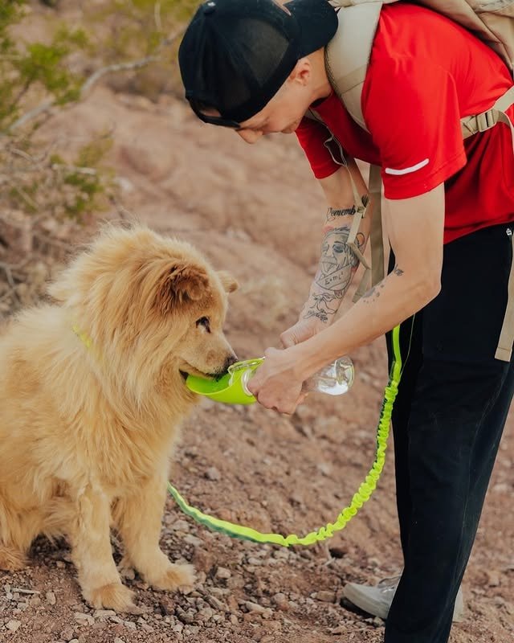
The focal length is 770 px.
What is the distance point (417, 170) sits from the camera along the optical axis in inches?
93.9

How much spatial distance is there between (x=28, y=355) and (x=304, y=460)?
2.66 meters

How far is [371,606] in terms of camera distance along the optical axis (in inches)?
159

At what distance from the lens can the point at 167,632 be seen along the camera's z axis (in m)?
3.62

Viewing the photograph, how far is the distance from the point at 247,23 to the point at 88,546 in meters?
2.52

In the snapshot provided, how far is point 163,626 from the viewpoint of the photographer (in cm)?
369

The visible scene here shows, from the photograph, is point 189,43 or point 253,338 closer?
point 189,43

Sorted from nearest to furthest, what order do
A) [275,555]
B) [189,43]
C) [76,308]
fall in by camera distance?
[189,43]
[76,308]
[275,555]

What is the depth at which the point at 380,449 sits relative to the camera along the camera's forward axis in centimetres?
351

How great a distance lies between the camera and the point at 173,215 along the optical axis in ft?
28.2

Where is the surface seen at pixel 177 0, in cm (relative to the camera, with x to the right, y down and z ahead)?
(-76, -309, 745)

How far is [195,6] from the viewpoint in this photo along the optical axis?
7324mm

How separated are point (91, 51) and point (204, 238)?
2.18 metres

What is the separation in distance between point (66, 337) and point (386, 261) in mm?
1599

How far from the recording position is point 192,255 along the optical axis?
3740mm

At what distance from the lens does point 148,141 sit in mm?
9930

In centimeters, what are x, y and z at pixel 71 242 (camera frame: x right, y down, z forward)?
(-173, -74, 721)

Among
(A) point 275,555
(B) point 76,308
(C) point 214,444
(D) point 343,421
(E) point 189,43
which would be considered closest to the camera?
(E) point 189,43

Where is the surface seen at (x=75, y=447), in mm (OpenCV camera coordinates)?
(-856, 594, 3650)

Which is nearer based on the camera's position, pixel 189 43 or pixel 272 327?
pixel 189 43

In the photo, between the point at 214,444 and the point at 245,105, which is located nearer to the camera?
the point at 245,105

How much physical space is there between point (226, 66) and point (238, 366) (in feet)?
5.33

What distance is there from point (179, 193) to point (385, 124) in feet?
22.6
